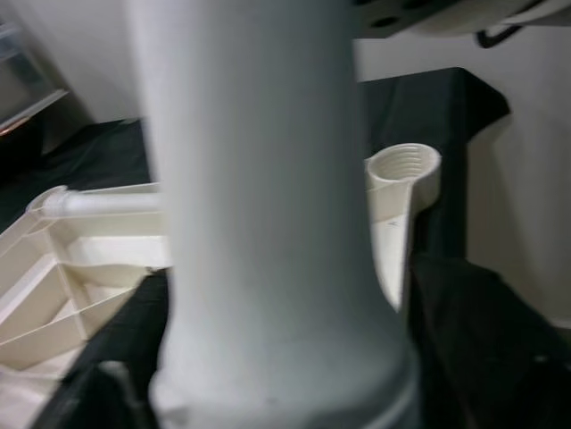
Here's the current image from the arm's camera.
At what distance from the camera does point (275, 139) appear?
6 cm.
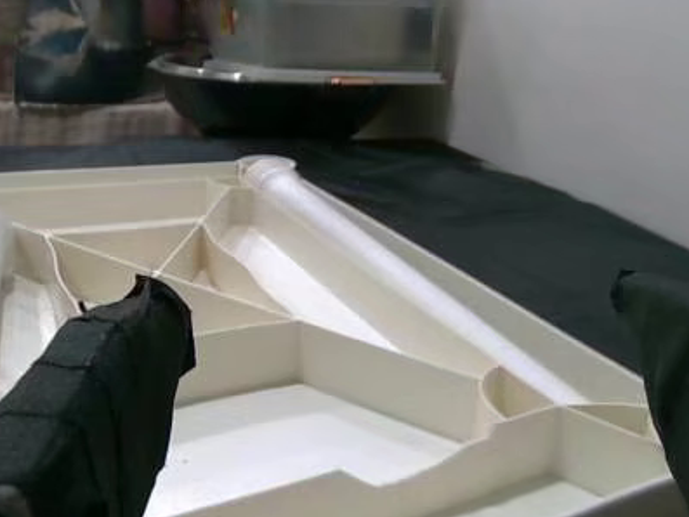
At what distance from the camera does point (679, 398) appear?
9 cm.
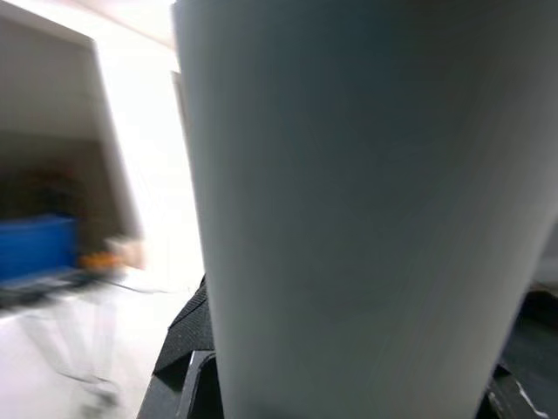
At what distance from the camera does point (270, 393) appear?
6 cm.
